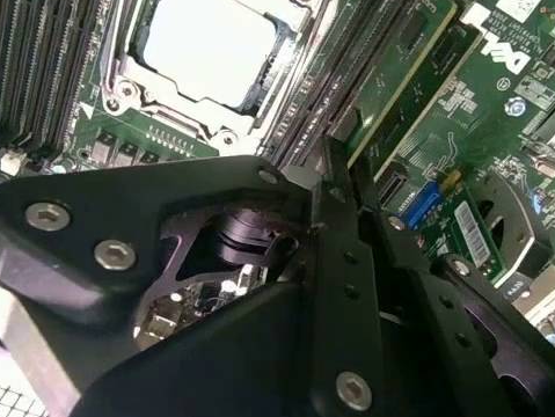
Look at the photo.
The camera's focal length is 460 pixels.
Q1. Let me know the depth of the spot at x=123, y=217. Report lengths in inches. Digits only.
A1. 3.2

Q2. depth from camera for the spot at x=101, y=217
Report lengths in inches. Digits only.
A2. 3.1

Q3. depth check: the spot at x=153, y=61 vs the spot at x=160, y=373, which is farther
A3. spot at x=153, y=61

